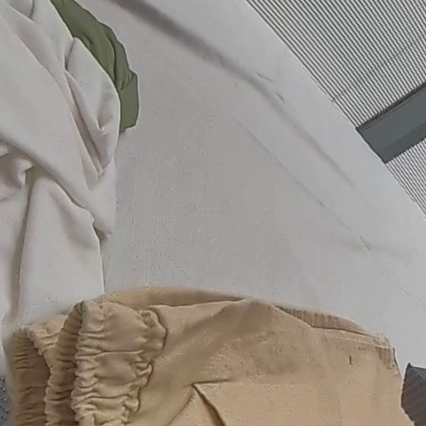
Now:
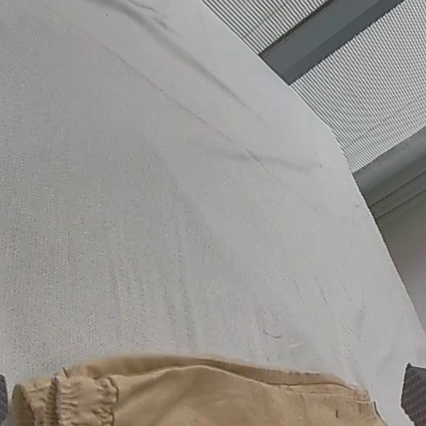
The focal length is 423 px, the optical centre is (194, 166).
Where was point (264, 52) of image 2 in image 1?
[361, 130]
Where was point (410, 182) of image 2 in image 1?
out of view
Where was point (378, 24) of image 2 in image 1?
out of view
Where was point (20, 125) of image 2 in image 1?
[163, 206]
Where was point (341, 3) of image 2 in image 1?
out of view
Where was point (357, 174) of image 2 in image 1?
out of view
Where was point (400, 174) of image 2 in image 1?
out of view
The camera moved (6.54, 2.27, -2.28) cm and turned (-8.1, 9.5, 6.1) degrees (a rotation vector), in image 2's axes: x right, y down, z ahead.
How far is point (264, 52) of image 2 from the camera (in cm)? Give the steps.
Same point in image 1: (361, 130)
Lens distortion: too large to triangulate
Depth ≈ 150.3 cm
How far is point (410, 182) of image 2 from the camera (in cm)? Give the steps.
Same point in image 1: out of view, so can't triangulate
Depth ≈ 182.8 cm
